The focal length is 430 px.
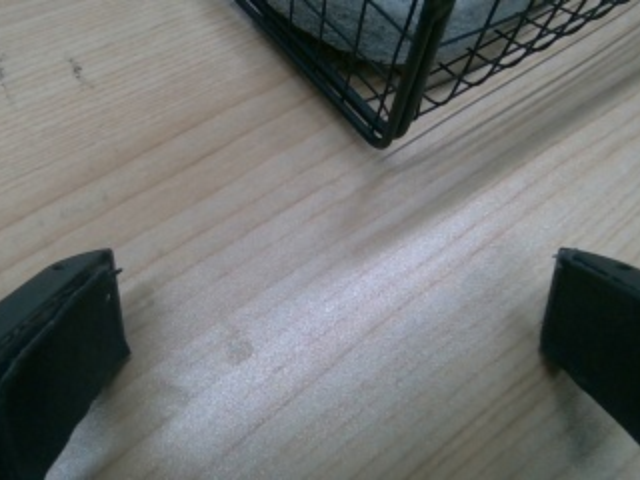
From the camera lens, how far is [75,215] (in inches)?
4.24

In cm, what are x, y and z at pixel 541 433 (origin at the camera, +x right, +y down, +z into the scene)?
(4.6, 4.0, 9.4)

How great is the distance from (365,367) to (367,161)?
56 millimetres

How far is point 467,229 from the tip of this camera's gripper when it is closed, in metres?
0.038

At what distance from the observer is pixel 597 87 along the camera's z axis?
5.54 inches

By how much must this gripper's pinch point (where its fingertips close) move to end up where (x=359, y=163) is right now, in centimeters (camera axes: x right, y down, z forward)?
(0.9, -2.8, 0.9)

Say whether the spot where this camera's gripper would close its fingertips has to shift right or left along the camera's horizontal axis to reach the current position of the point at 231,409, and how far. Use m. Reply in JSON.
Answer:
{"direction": "left", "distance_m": 0.020}

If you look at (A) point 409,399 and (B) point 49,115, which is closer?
(A) point 409,399

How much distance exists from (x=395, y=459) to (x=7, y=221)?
110 millimetres

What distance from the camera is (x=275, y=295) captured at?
4.04 inches

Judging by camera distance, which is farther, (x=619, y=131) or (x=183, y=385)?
(x=619, y=131)

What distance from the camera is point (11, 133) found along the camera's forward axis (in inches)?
4.63

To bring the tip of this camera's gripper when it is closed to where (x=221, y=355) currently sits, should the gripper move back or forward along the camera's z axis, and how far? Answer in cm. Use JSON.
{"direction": "back", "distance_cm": 1.7}

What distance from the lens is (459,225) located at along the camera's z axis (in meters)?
0.115

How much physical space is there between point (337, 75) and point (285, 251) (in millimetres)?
54

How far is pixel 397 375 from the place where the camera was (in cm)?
9.7

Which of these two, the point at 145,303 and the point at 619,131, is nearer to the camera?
the point at 145,303

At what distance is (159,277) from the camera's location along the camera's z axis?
0.102 metres

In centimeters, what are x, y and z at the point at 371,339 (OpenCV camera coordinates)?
(1.1, 2.3, 10.0)

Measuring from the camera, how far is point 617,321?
2.91 inches

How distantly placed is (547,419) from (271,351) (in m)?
0.060

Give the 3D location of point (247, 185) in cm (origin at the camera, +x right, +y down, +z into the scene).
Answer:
(-2.0, -1.5, 11.6)

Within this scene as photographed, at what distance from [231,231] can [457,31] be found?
85mm

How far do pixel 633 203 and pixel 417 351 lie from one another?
7.4 cm

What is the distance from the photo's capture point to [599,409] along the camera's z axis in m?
0.097
